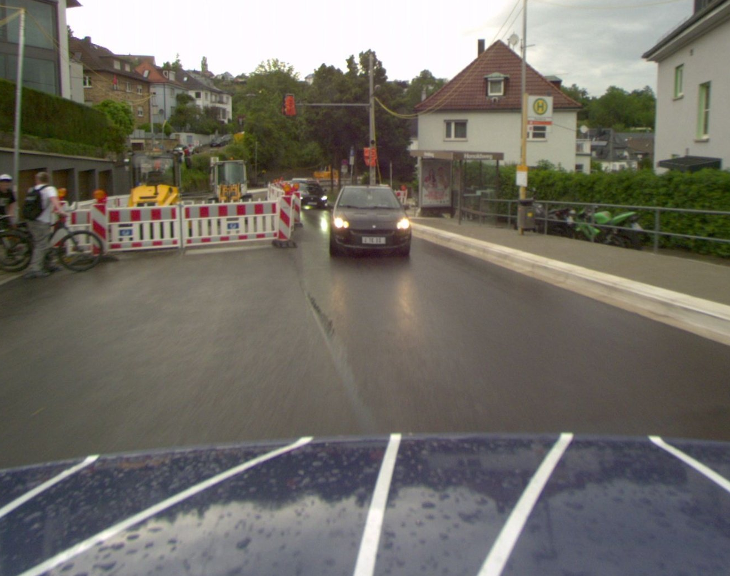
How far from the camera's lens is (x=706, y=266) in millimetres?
10159

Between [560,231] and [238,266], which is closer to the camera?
[238,266]

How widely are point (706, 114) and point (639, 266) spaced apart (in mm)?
8285

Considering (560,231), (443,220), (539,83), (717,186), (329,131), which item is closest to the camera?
(717,186)

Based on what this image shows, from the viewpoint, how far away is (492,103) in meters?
30.8

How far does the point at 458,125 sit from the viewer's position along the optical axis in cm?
3231

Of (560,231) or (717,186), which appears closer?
(717,186)

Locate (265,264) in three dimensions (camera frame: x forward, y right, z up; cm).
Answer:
(1007, -187, 50)

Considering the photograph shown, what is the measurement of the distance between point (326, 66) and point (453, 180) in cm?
1544

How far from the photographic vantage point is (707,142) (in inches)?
506

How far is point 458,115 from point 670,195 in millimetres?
22536

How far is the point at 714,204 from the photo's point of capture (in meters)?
9.80

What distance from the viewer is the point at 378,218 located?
1018 cm

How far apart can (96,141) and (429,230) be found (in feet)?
54.1

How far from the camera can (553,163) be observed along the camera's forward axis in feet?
101

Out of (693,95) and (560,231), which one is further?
(693,95)

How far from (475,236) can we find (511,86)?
72.4 ft

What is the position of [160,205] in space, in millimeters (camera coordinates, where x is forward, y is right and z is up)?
(13117, -5159, 2152)

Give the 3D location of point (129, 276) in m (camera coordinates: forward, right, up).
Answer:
(9.49, -4.16, 0.26)

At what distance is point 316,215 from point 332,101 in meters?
9.00

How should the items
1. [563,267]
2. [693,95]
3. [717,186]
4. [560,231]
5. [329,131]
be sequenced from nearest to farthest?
[563,267]
[717,186]
[560,231]
[693,95]
[329,131]

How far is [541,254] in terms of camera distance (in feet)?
32.8

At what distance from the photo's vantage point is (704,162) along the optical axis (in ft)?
43.7
